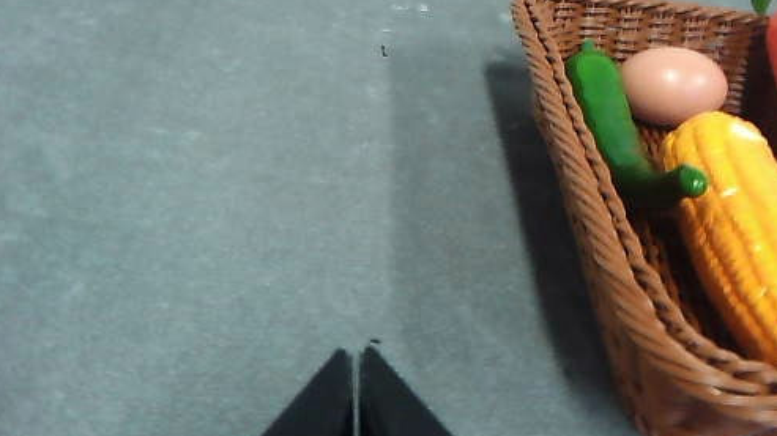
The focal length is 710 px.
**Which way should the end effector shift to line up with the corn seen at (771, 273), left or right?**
Right

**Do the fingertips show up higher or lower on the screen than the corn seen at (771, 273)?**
Lower

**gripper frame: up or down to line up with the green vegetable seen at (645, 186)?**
Down

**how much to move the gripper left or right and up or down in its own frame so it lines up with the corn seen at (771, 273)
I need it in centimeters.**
Right: 14.7 centimetres, down: 4.5 centimetres

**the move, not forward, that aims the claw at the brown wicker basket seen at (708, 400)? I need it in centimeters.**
Right: 9.5 centimetres, down: 5.1 centimetres

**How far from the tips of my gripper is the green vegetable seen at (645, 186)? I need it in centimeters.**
22.3 centimetres

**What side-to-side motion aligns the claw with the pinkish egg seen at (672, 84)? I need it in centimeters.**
Right: 17.2 centimetres

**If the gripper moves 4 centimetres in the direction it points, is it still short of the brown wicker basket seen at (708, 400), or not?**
Yes

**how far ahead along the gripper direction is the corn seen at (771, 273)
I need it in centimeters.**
12.7 centimetres

